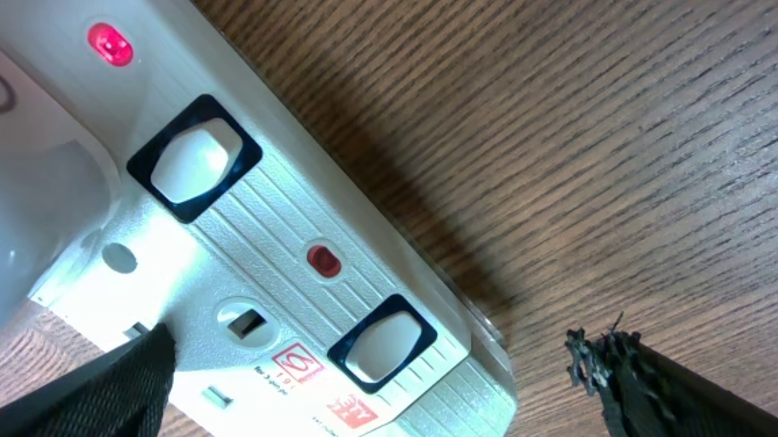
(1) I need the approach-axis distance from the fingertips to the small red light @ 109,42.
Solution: ~0.6cm.
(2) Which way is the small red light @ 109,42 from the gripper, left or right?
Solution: Left.
